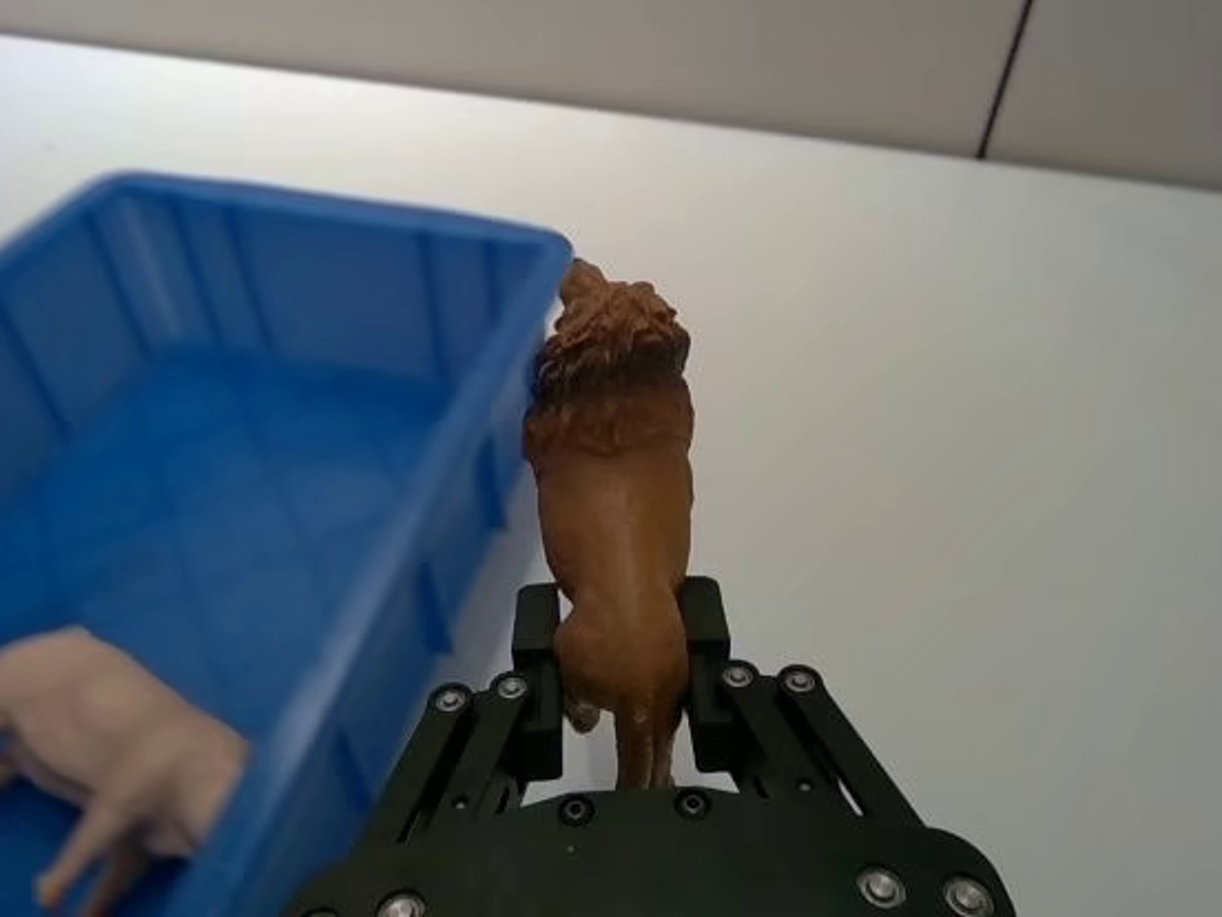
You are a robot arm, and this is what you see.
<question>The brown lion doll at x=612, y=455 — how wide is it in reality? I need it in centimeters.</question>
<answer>2.8 cm</answer>
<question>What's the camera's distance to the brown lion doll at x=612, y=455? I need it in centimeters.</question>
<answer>16.5 cm</answer>
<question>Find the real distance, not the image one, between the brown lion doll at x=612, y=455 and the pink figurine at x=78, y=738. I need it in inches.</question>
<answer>5.3 in</answer>
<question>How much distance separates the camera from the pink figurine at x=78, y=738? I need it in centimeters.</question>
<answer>19.0 cm</answer>
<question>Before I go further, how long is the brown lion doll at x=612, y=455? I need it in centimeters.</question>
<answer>8.0 cm</answer>
